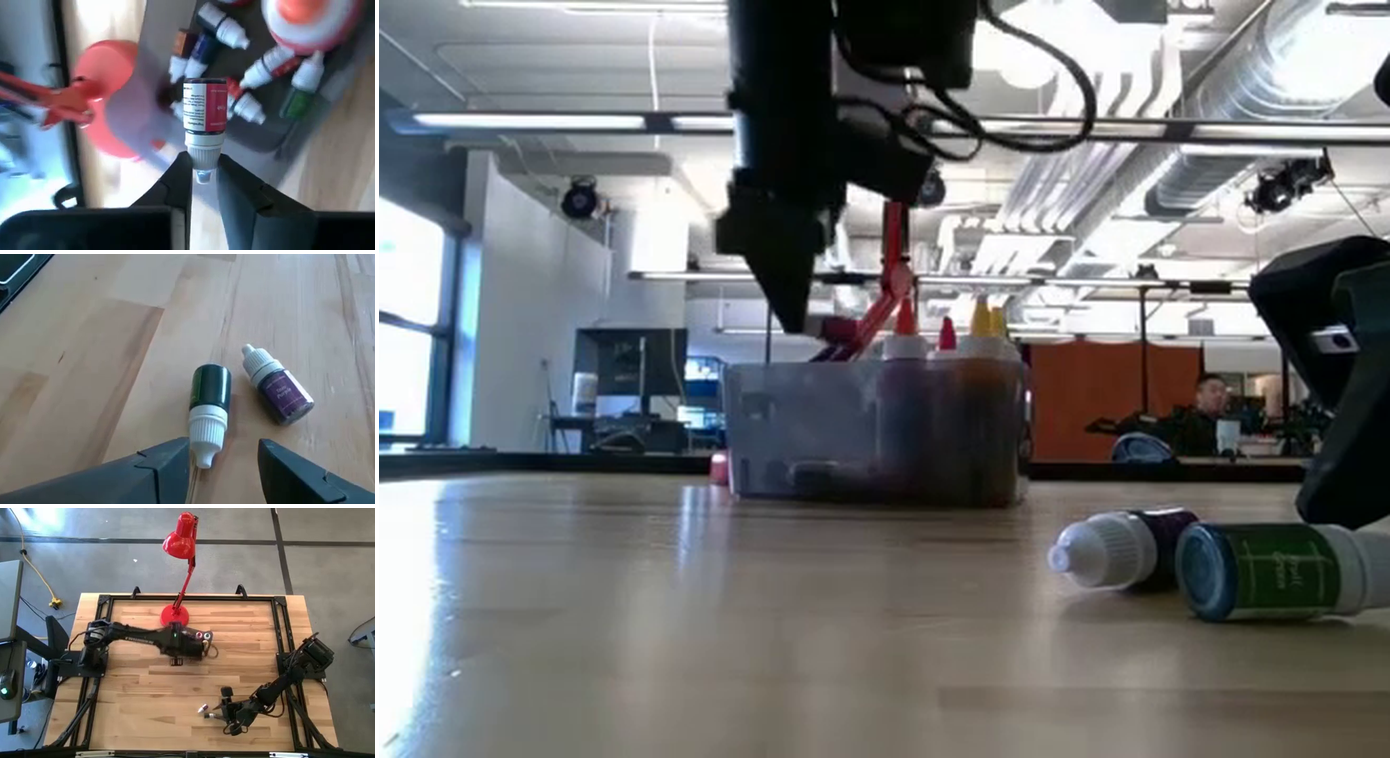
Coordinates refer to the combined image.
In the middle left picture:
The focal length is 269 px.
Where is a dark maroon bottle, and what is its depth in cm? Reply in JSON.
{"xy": [281, 391], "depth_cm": 13.0}
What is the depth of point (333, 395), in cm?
15.1
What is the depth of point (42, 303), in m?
0.171
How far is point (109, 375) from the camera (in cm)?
14.5
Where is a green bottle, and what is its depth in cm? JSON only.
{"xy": [209, 402], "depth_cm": 12.3}
